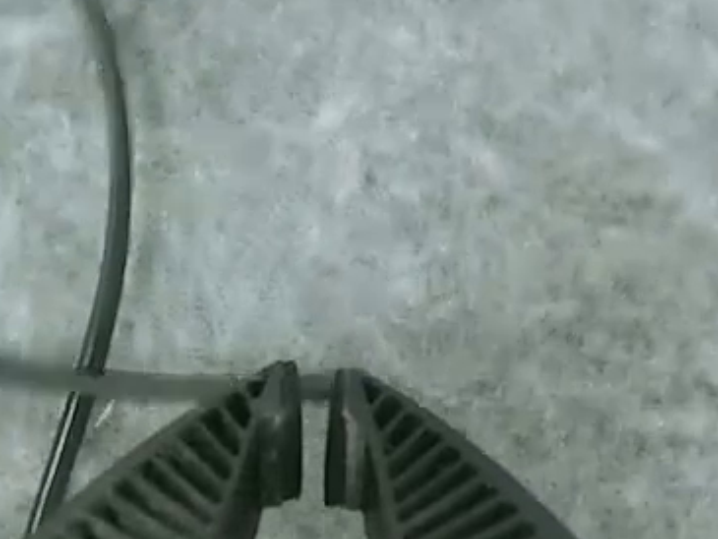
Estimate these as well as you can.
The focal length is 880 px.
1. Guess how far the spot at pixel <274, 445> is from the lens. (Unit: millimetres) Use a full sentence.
The distance between the camera and the spot at pixel <274, 445> comes out to 118 millimetres.
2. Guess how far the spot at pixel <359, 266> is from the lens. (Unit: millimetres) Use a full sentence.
The distance between the camera and the spot at pixel <359, 266> comes out to 165 millimetres.
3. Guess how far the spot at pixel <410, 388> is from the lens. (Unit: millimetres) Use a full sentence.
The distance between the camera and the spot at pixel <410, 388> comes out to 162 millimetres.
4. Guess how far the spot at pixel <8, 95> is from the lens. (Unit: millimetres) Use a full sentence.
The distance between the camera and the spot at pixel <8, 95> comes out to 158 millimetres.
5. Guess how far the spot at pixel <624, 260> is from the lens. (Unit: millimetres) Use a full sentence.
The distance between the camera and the spot at pixel <624, 260> comes out to 176 millimetres.
